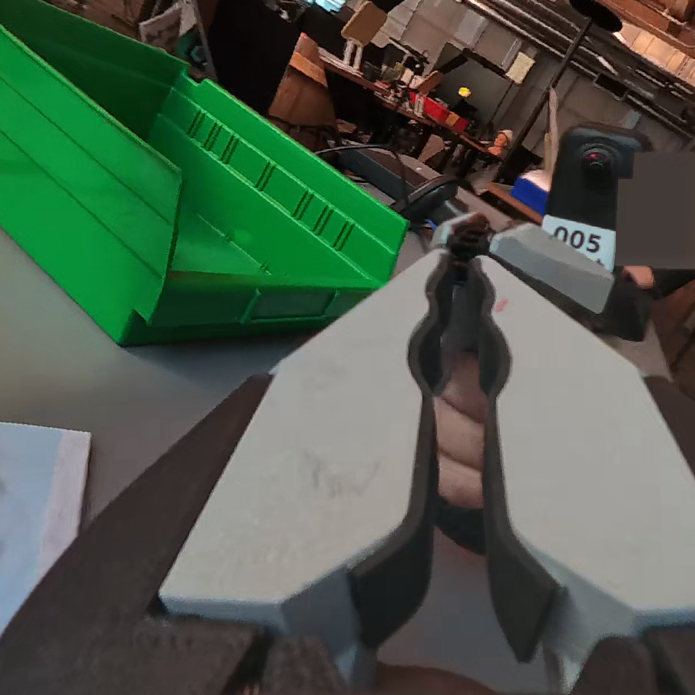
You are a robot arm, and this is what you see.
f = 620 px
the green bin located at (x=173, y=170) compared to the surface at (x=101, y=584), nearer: The surface at (x=101, y=584)
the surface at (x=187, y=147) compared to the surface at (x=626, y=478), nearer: The surface at (x=626, y=478)
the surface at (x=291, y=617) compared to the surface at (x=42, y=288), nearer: The surface at (x=291, y=617)
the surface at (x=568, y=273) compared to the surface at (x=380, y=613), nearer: The surface at (x=380, y=613)
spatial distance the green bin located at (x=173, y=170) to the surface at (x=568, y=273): 19.6 cm
